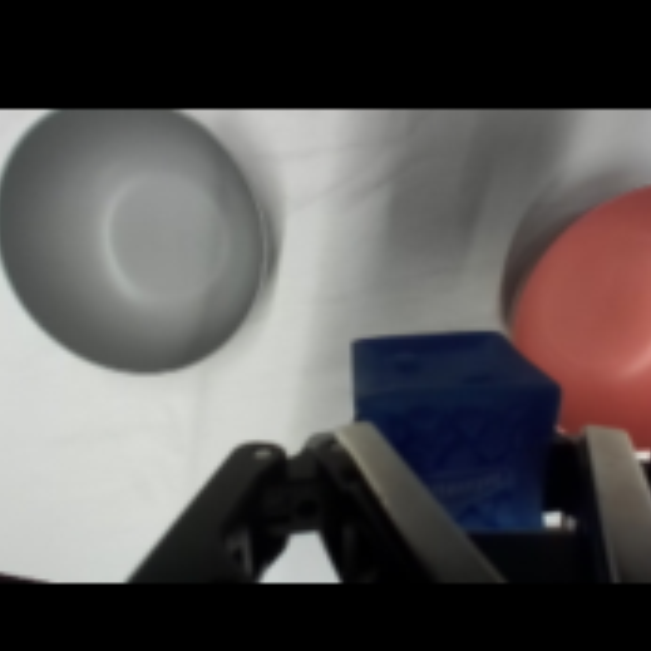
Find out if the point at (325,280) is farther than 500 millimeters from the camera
no

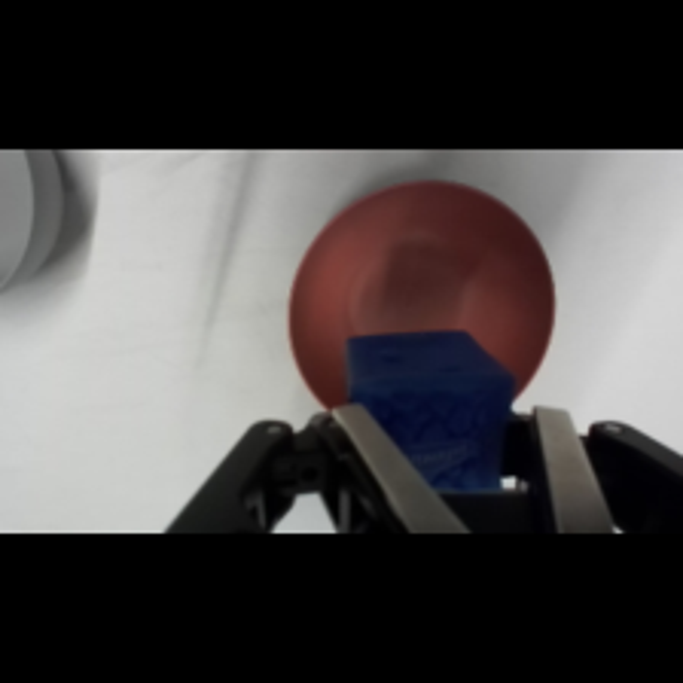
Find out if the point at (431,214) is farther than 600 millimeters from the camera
no

